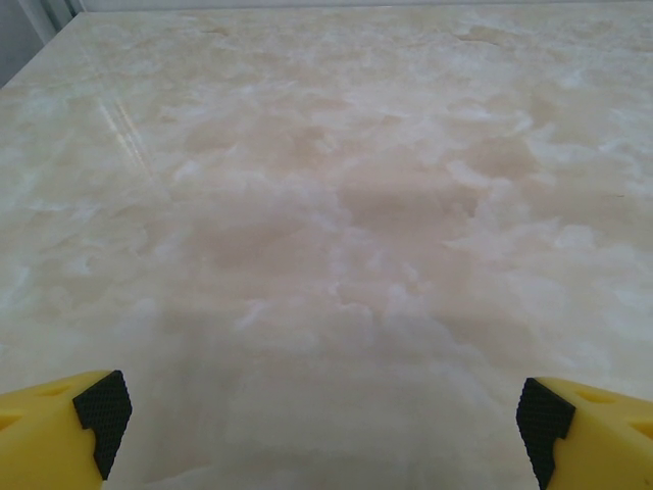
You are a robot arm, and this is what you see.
Who is nearer to the camera, the spot at (369, 332) or the spot at (181, 223)? The spot at (369, 332)
How far does the camera sit from the spot at (377, 428)? About 0.14 metres
Give the depth of the spot at (600, 331) relative to the camera. About 0.16 metres
What's the depth of the spot at (258, 275) in this frame? About 0.18 metres
